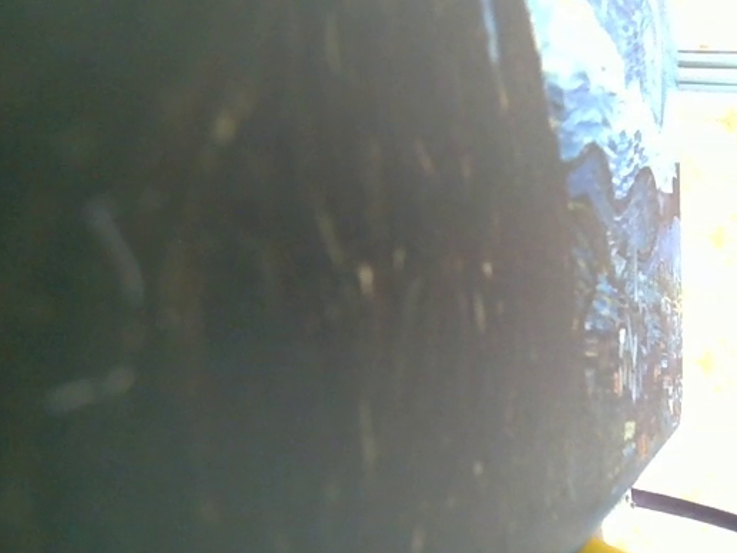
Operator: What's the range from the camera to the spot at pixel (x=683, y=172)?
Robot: About 0.64 meters.
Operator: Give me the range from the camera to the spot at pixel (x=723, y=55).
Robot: I'd estimate 0.63 meters.
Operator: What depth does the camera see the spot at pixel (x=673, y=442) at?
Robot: Depth: 0.57 meters.
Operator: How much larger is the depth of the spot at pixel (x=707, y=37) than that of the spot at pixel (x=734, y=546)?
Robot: by 0.10 meters
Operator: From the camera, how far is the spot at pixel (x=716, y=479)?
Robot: It's roughly 0.55 meters from the lens.
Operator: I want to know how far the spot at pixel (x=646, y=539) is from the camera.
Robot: Roughly 0.55 meters.
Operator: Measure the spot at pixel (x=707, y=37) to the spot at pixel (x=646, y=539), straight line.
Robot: Around 0.55 meters, point to point.
